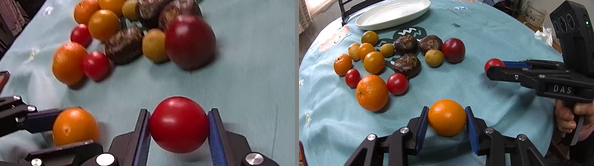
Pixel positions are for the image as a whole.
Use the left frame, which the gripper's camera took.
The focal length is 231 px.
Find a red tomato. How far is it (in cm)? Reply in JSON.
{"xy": [178, 130], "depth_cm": 10.9}
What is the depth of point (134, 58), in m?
0.221
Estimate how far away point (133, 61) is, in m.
0.219
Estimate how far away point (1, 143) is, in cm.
18.9
